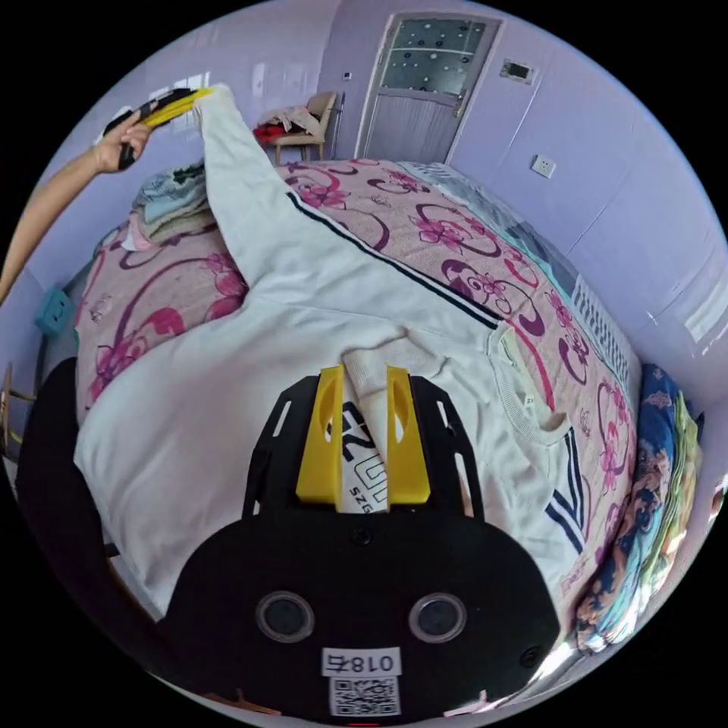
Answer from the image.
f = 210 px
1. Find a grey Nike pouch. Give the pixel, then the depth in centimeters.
no grey Nike pouch in view
2. Give a pixel on a white long sleeve, and its distance along the optical axis in centimeters.
(249, 333), 19.5 cm
